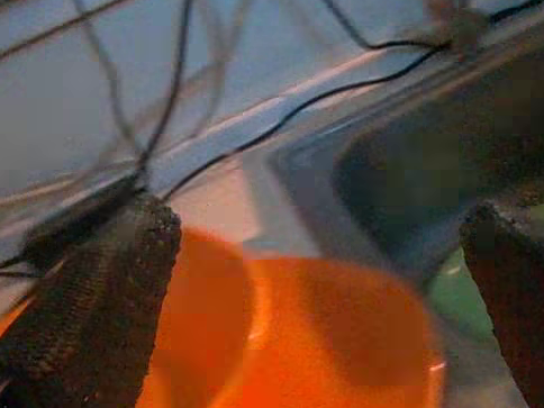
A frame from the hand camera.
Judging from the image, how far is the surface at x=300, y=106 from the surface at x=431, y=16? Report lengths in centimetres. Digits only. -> 18.2
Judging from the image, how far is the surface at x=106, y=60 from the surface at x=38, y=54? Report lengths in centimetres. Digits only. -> 6.3
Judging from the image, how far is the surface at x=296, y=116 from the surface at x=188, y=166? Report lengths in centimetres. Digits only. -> 13.8
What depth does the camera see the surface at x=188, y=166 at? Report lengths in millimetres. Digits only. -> 523
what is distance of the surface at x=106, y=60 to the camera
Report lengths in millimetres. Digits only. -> 455
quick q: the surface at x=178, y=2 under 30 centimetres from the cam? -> no
